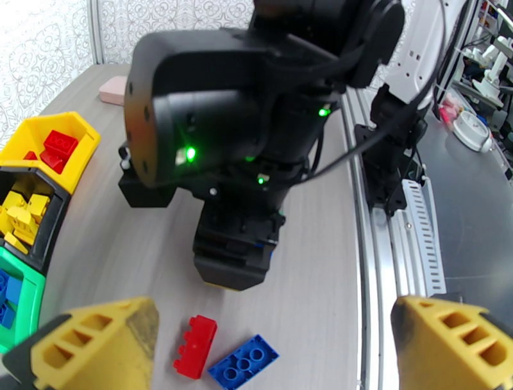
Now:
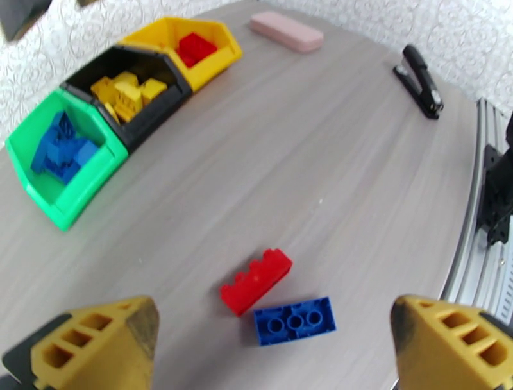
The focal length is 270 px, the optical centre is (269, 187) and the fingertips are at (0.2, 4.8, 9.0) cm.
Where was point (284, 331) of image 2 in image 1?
[239, 375]
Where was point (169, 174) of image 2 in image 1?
[84, 282]
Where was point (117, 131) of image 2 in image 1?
[27, 262]
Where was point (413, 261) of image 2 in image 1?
[319, 269]
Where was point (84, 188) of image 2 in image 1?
[29, 322]
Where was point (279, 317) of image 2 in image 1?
[230, 366]
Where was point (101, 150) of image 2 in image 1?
[24, 284]
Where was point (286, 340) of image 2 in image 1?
[245, 380]
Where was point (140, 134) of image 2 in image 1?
[45, 255]
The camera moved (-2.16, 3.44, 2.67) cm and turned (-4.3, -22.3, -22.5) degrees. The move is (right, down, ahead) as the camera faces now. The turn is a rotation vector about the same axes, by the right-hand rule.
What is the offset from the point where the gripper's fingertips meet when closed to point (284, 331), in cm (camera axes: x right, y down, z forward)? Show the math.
Same point in image 1: (239, 375)
Lens distortion: small
With the camera's turn undone = (239, 375) rotated by (4.3, 22.3, 22.5) degrees = (279, 340)
Parallax in y = 340 - 331 = 9 px, too small to triangulate
Estimated depth ~ 19.5 cm
Right of the camera ~ 1.2 cm
Down from the camera ~ 11.7 cm
From the fingertips = (right, down, depth) - fingertips = (1.2, 11.7, 19.5) - (0.2, 4.8, 9.0) = (1.0, 6.9, 10.5) cm
Is that point where the fingertips would close? no
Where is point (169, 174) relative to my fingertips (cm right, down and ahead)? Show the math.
Same point in image 1: (84, 282)
Lens distortion: too large to triangulate
Estimated depth ~ 29.1 cm
Right of the camera ~ -11.3 cm
Down from the camera ~ -1.5 cm
From the fingertips = (right, down, depth) - fingertips = (-11.3, -1.5, 29.1) - (0.2, 4.8, 9.0) = (-11.5, -6.3, 20.1) cm
Is that point where the fingertips would close? no
